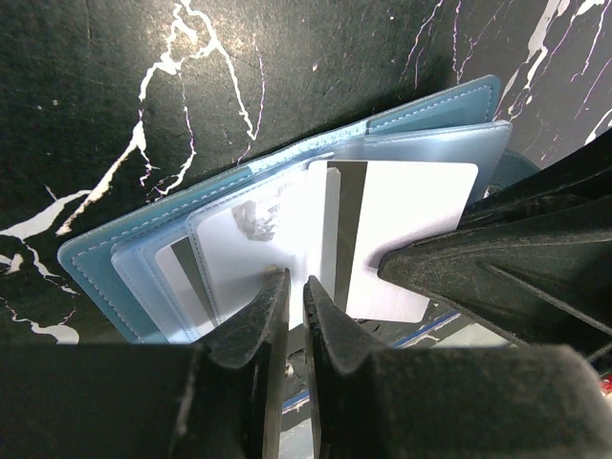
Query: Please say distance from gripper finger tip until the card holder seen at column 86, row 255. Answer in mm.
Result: 75
